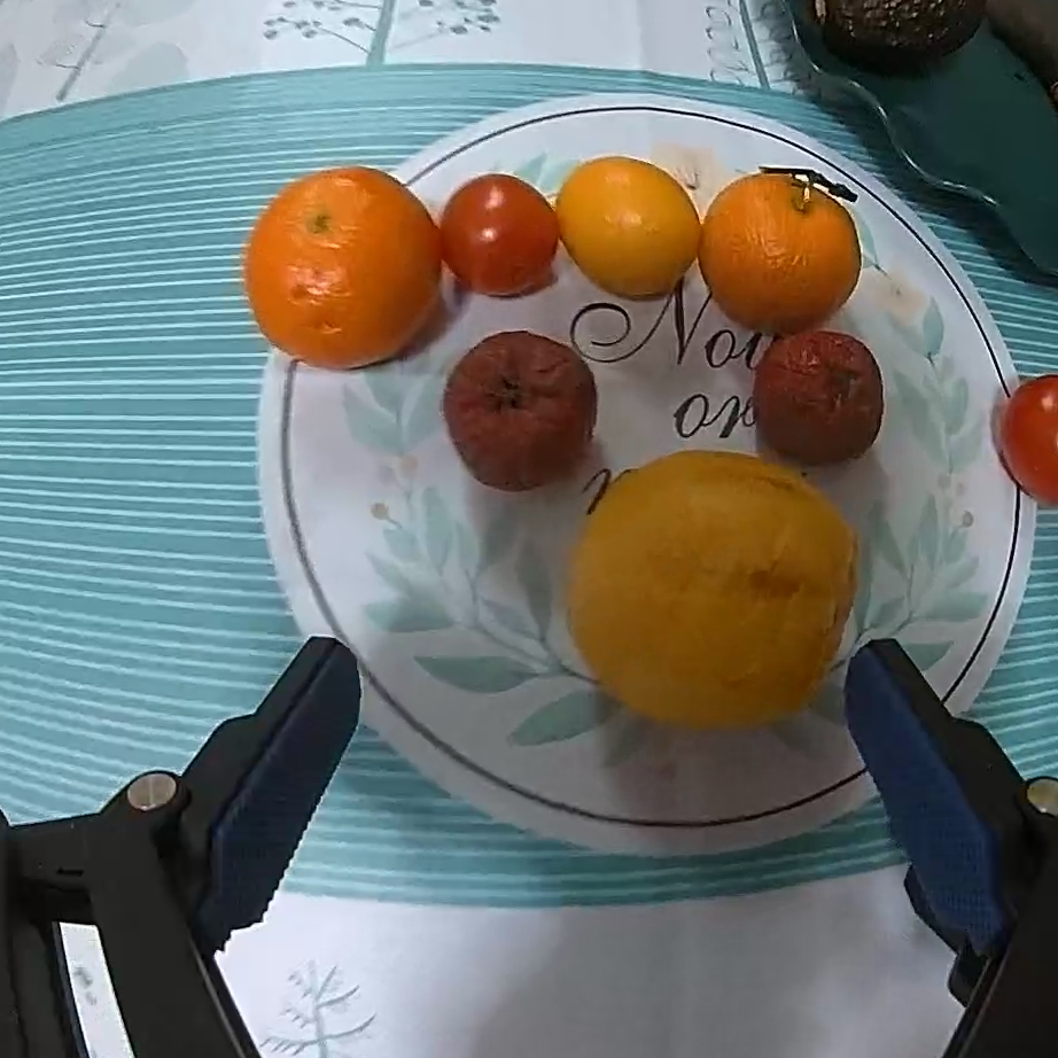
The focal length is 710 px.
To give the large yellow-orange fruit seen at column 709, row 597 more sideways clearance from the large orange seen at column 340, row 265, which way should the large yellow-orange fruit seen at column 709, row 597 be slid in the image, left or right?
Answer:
right
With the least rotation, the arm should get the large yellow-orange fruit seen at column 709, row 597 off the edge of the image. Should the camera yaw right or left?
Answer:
left
